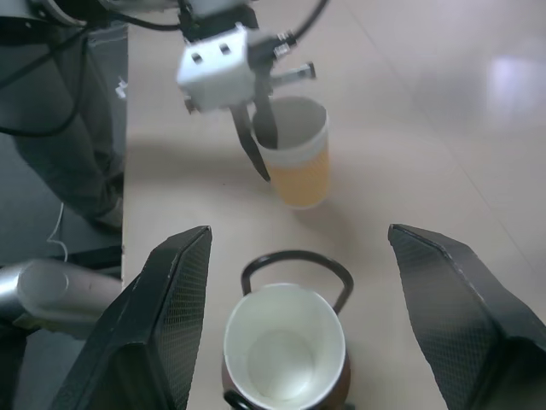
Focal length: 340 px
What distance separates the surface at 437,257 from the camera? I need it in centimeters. approx. 7.7 cm
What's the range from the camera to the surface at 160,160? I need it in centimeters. approx. 40.5 cm
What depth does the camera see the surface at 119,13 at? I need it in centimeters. approx. 30.0 cm
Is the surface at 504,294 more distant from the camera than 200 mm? no
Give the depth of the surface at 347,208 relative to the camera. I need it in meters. approx. 0.366 m
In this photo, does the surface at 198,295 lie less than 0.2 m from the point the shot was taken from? yes
